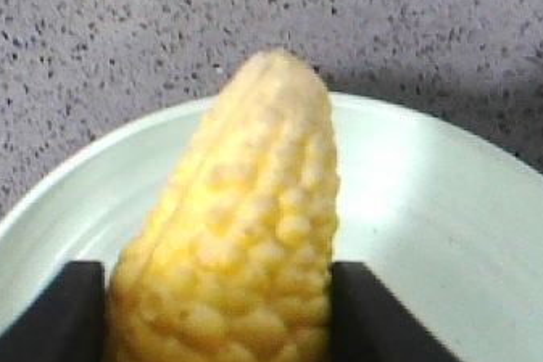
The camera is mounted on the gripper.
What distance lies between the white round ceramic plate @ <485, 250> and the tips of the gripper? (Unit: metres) 0.098
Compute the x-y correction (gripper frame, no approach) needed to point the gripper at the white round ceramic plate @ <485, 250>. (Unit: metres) right: 0.065, then down: 0.027
